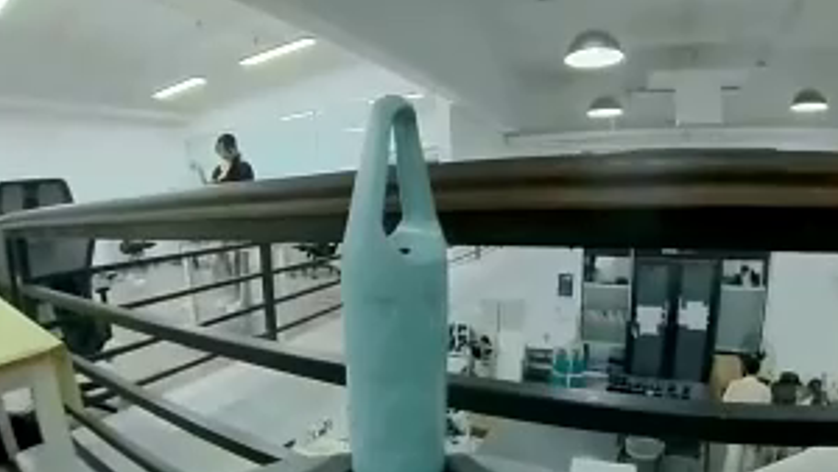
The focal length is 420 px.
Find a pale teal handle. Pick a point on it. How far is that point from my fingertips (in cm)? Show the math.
Where the fingertips would meet: pixel (370, 451), depth ~ 10.7 cm
Pale teal handle: pixel (395, 277), depth ~ 8.5 cm
Ahead = object depth - fingertip depth = 8.5 - 10.7 = -2.2 cm
Right of the fingertips ~ 0.7 cm
Down from the fingertips ~ -4.8 cm
Total distance = sqrt(ahead**2 + right**2 + down**2) = sqrt((-2.2)**2 + 0.7**2 + (-4.8)**2) = 5.3 cm
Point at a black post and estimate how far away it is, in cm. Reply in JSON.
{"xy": [269, 316], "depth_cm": 236.7}
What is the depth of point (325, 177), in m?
0.465
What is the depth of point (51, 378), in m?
0.680
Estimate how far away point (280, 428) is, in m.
2.126
